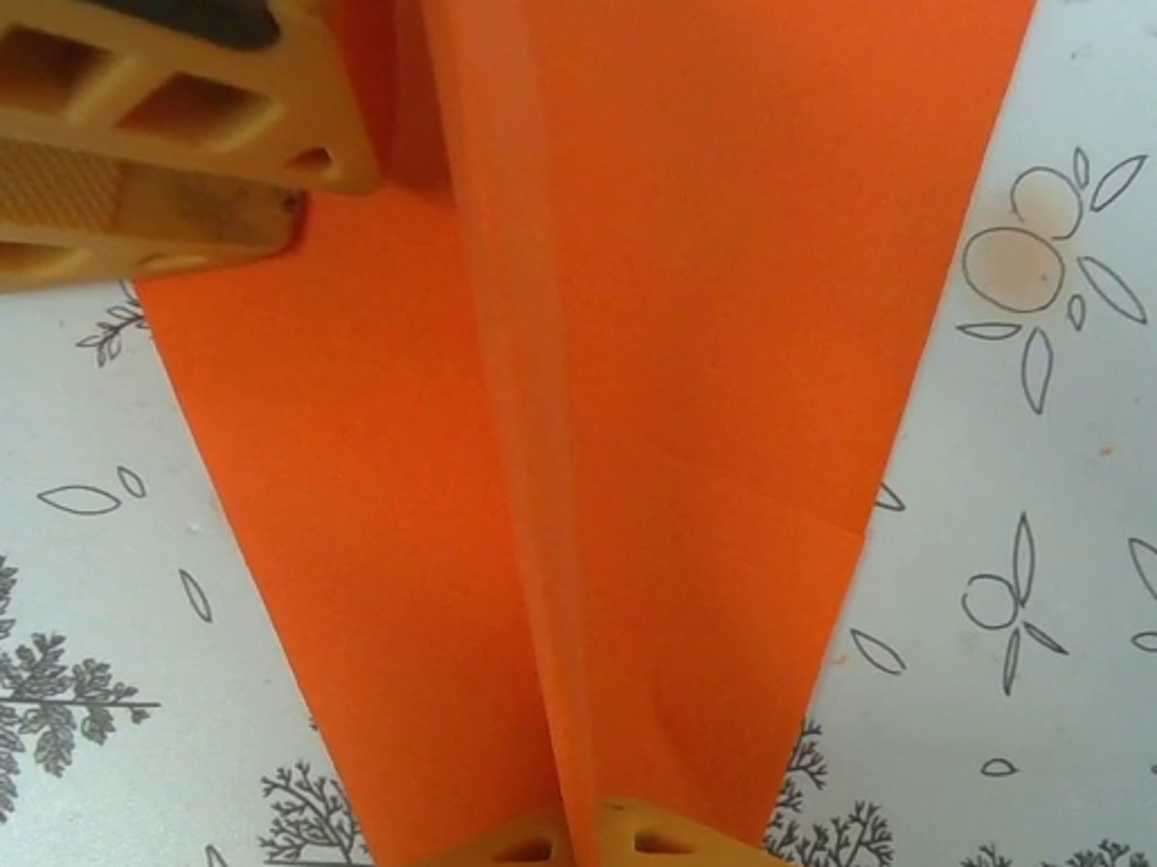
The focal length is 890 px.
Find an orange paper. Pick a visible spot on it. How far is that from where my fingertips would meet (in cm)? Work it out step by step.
Where the fingertips would meet: pixel (593, 848), depth ≈ 9.4 cm
Orange paper: pixel (543, 426), depth ≈ 10.2 cm
Ahead = object depth − fingertip depth = 10.2 − 9.4 = 0.8 cm
Right of the fingertips ≈ -0.6 cm
Down from the fingertips ≈ -4.5 cm
Total distance = √(ahead² + right² + down²) = √(0.8² + (-0.6)² + (-4.5)²) = 4.6 cm
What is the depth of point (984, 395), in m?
0.109
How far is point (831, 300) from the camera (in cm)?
10.7
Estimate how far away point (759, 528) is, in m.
0.104
